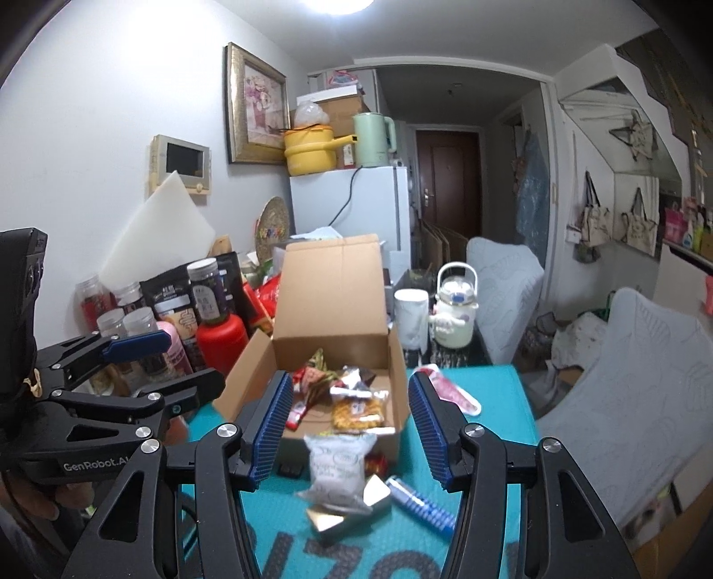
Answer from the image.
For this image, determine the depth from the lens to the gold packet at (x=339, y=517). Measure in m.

About 0.239 meters from the camera.

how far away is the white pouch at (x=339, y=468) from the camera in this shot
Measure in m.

About 0.260 meters from the camera.

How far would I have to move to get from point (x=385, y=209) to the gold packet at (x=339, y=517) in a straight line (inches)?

Approximately 41.7 inches.

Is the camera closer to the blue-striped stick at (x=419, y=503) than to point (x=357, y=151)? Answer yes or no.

yes

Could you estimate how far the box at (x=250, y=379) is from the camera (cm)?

Roughly 41.9 centimeters from the viewpoint.

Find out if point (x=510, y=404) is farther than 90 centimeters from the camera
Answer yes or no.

no

